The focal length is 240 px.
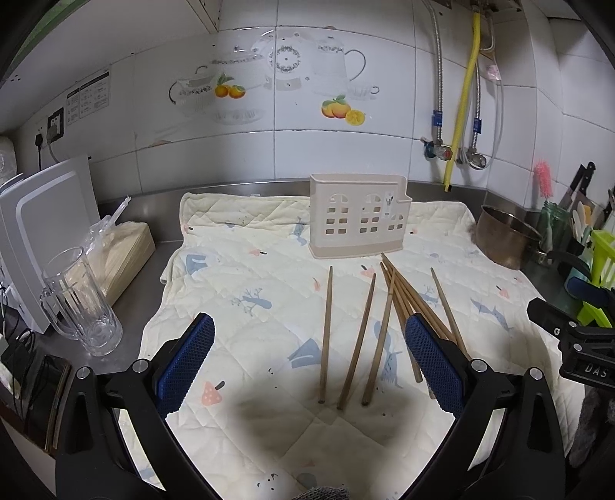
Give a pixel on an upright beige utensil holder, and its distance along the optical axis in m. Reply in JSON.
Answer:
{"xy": [359, 221], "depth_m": 0.406}

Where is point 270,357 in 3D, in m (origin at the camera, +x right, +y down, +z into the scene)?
(-0.045, 0.123, 0.245)

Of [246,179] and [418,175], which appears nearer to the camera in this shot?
[246,179]

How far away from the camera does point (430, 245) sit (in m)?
0.48

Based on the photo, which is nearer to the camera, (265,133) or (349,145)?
(265,133)

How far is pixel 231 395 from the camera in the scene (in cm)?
19.7

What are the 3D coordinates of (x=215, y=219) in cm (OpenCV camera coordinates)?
(-19.9, -6.1, 47.1)

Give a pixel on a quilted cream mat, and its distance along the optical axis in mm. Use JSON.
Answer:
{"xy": [246, 292], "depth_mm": 341}

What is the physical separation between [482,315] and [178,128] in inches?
26.42

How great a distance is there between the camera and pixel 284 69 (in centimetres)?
38.6

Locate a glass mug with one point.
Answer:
(79, 304)

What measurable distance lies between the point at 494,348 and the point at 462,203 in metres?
0.47

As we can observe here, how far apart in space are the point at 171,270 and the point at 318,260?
25.9 centimetres

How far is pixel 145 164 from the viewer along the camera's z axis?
1.392 feet

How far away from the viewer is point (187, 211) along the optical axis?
1.483ft

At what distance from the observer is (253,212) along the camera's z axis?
0.48 metres

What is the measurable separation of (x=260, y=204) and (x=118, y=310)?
13.47 inches

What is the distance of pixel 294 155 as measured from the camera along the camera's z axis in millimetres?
485

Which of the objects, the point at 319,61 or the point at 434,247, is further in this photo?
the point at 434,247

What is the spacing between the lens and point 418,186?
0.54 m
